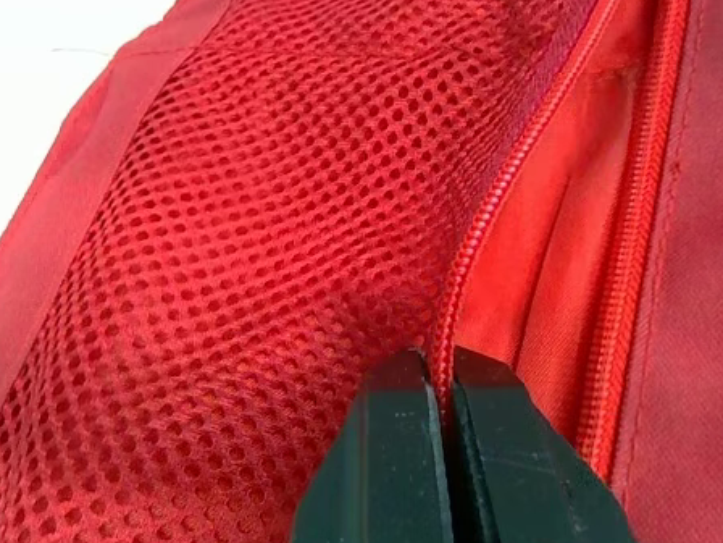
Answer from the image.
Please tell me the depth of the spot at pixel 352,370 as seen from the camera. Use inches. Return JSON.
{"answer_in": 4}
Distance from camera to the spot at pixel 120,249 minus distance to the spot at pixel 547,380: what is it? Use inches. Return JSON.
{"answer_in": 1}
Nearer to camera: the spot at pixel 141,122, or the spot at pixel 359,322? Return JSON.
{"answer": "spot at pixel 359,322"}
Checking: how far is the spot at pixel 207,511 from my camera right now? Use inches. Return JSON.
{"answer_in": 4}
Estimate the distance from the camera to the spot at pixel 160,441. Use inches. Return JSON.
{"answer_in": 4}
